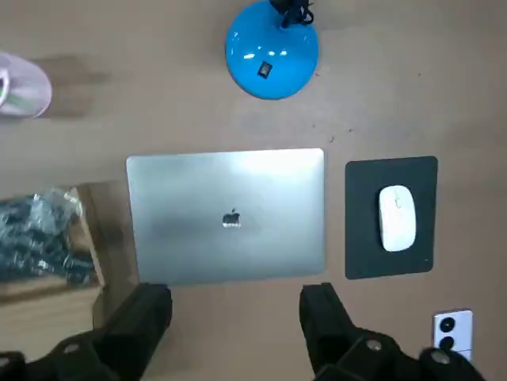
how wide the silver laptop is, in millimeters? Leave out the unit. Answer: 210
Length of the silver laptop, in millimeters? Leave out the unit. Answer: 305
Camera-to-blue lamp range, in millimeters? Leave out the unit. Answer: 450
